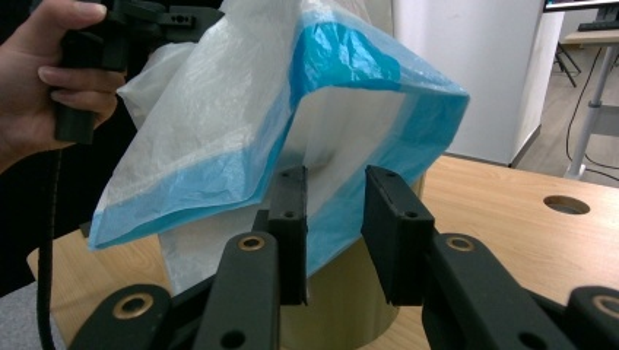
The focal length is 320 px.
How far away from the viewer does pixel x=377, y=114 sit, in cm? 12.4 cm.
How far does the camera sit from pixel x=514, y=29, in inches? 59.2 in.
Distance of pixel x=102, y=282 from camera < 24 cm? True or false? False.
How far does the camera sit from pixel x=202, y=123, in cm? 16.3 cm.
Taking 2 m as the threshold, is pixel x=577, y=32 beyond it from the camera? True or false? False.
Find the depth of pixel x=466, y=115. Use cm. 177.0 cm.
